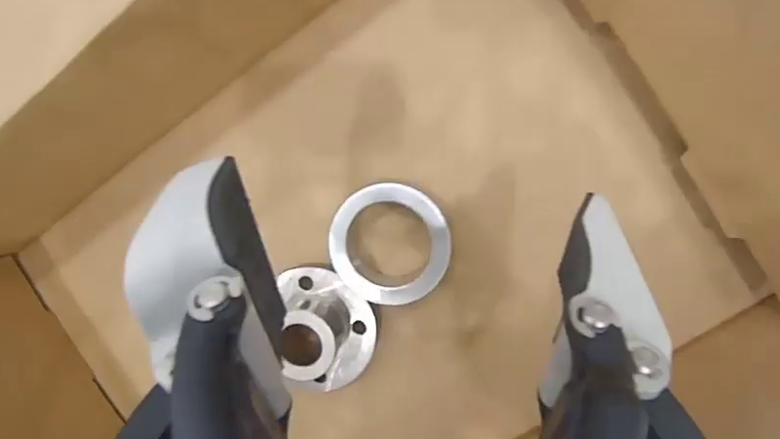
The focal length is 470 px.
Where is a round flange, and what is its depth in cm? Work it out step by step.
Position in the image: (389, 192)
Opposite edges: (342, 203), (438, 282)
Apparent span = √((438 - 342)² + (282 - 203)²) = 124 px
Actual span ≈ 5.2 cm
Depth = focal length × actual span / apparent span = 470 × 5.2 / 124 = 19.7 cm
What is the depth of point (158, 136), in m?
0.206
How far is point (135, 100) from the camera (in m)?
0.172
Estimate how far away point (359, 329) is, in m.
0.208
